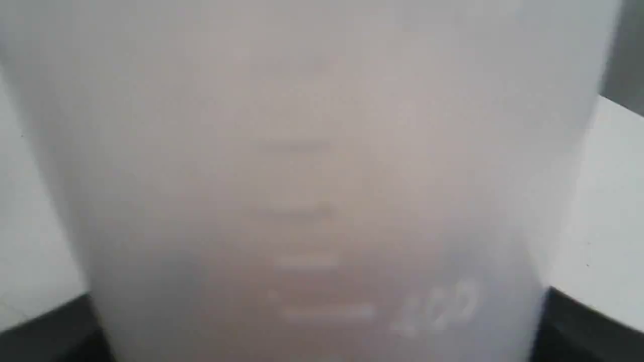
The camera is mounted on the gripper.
camera-to-surface at (597, 271) distance:
0.185 m.
the surface at (604, 185) camera distance:
0.234 m.
sensor-to-surface at (24, 172) distance:
0.266 m.
range to the surface at (53, 261):
0.201 m.
